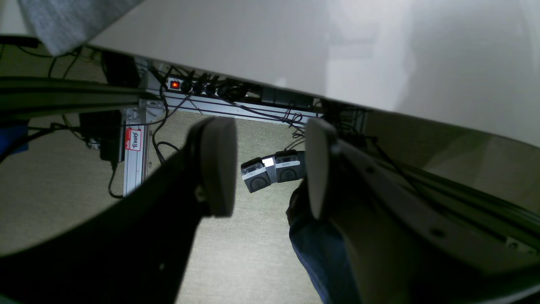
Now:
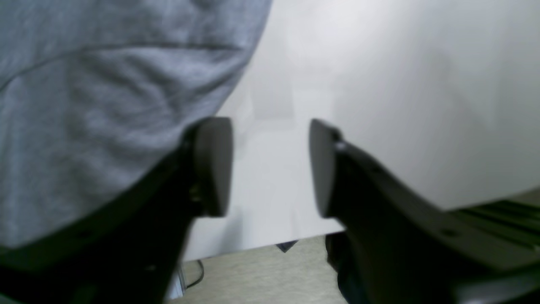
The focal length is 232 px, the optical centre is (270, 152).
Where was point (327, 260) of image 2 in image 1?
[285, 212]
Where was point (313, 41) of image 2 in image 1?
out of view
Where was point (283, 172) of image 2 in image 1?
[333, 13]
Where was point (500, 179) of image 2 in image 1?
[519, 122]
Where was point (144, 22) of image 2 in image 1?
out of view
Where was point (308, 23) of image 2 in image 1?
out of view
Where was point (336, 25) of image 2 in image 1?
out of view
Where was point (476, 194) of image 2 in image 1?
[494, 126]
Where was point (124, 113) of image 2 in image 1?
out of view
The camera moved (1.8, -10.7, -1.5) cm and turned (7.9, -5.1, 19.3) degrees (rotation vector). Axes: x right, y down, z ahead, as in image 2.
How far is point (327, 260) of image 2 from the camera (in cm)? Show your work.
Same point in image 1: (285, 212)
Lens distortion: small
With the camera's turn undone = (285, 212) rotated by (-7.9, 5.1, -19.3) degrees = (332, 236)
Parallax in y = 236 - 260 = -24 px
Pixels from centre = 236 - 152 = 84 px
Depth = (focal length * move down - pixels from centre * move ahead) / parallax = (232 * (-10.7) - 84 * (-1.5)) / (-24) = (-2482.4 - (-126)) / (-24) = -2356.4 / (-24) = 98.2 cm
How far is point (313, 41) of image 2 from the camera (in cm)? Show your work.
Same point in image 1: out of view, so can't triangulate
Depth: about 18.6 cm
